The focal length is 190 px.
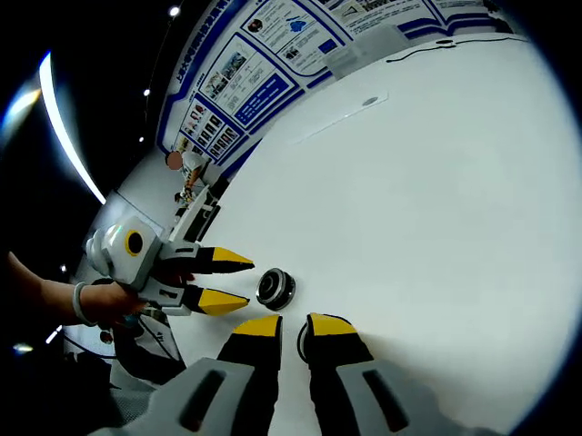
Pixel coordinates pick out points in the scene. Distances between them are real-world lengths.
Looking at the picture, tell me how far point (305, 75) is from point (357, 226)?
7.405 feet

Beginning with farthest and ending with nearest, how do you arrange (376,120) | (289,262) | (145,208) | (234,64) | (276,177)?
1. (145,208)
2. (234,64)
3. (276,177)
4. (376,120)
5. (289,262)

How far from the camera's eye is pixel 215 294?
0.554 feet

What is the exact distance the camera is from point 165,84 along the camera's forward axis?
6.613 feet

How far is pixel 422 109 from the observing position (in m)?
0.201

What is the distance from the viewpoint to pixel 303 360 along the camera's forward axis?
12.9 cm

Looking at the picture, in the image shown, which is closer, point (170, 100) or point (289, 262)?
point (289, 262)

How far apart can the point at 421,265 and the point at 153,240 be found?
263 mm

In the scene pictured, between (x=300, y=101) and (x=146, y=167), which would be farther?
(x=146, y=167)

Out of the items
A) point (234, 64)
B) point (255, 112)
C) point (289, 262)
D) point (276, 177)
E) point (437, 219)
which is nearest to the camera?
point (437, 219)

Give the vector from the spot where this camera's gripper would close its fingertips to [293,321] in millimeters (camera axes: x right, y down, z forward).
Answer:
(-5, 28, 38)

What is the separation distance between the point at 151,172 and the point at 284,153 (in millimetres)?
4692

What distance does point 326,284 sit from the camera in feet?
0.544

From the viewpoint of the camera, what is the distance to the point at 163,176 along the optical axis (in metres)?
3.729

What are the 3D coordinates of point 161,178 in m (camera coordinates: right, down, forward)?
(-3.170, -1.101, 3.698)

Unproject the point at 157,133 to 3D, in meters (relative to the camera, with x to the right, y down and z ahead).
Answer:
(-3.078, -2.043, 3.166)

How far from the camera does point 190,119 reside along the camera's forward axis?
2662 mm

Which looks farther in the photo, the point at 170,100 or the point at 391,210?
the point at 170,100

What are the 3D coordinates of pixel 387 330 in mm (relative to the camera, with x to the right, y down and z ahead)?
(62, 71, 104)

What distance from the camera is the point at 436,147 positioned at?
0.504 ft

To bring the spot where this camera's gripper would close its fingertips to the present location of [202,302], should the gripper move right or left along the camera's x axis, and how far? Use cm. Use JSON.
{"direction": "left", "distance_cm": 9.5}

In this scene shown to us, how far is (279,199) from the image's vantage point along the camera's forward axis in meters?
0.344

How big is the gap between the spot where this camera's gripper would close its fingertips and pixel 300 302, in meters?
0.049

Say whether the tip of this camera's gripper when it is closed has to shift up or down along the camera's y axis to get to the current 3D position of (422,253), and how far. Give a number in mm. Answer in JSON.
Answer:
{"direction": "up", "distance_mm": 40}

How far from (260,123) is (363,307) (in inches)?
111.82

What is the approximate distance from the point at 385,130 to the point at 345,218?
16.1 centimetres

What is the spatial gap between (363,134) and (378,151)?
0.234 ft
